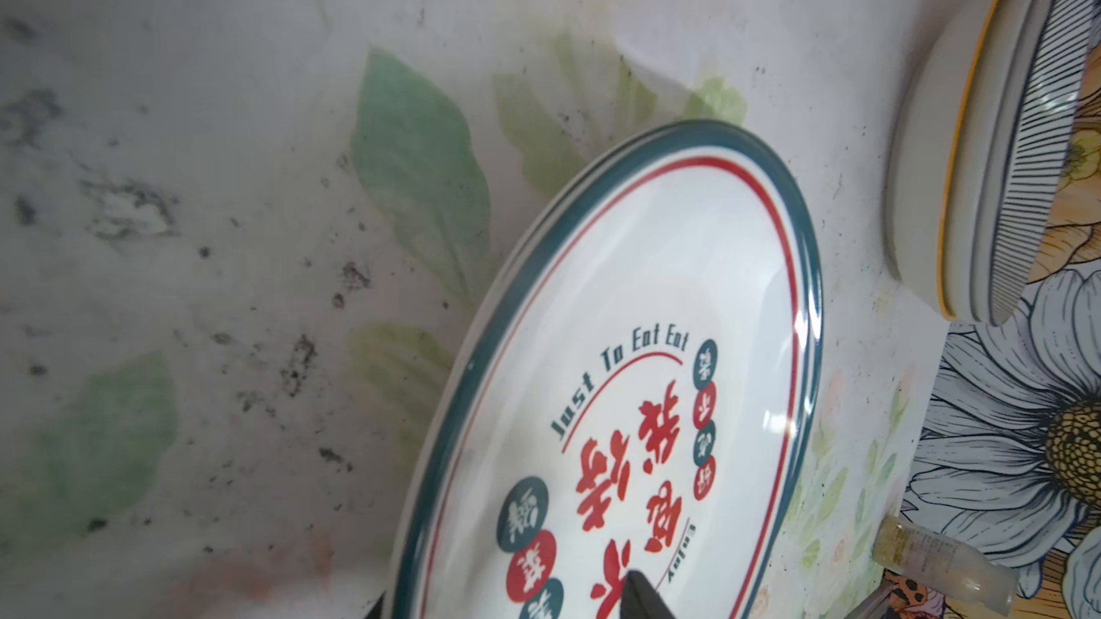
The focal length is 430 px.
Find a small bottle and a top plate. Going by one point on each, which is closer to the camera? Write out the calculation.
Small bottle: at (934, 559), depth ≈ 40.6 cm
Top plate: at (618, 433), depth ≈ 14.0 cm
Comparison: 14.0 < 40.6
Answer: top plate
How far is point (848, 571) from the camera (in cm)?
40.6
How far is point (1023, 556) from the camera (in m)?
0.469
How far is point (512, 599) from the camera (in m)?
0.118
